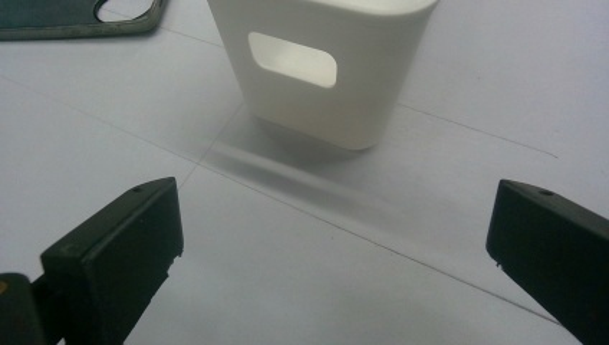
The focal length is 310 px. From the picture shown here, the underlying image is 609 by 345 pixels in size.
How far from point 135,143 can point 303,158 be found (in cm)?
10.7

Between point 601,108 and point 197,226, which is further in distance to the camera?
point 601,108

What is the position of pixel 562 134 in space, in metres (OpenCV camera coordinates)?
(0.159, -0.023, 0.190)

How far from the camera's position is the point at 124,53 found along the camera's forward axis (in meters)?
0.24

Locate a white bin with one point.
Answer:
(316, 71)

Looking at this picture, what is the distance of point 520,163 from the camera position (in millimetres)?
182

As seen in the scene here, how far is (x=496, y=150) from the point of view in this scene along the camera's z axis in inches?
7.34

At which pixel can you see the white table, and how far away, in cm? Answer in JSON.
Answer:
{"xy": [302, 286], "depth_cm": 15.2}

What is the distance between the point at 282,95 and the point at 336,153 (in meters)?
0.05

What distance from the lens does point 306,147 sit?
0.19 m

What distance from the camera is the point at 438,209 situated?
0.554ft

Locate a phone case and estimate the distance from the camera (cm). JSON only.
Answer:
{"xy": [79, 17], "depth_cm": 25.7}

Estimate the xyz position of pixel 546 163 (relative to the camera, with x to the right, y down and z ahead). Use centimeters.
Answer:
(14.2, -0.5, 18.1)

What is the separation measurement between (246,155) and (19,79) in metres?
0.19

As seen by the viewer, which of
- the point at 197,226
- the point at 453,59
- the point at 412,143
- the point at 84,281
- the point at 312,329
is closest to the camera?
the point at 84,281

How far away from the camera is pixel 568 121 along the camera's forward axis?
195mm

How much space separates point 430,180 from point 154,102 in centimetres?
18.4

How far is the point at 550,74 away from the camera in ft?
0.70

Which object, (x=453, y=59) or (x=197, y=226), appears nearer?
(x=197, y=226)

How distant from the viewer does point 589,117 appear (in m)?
0.20
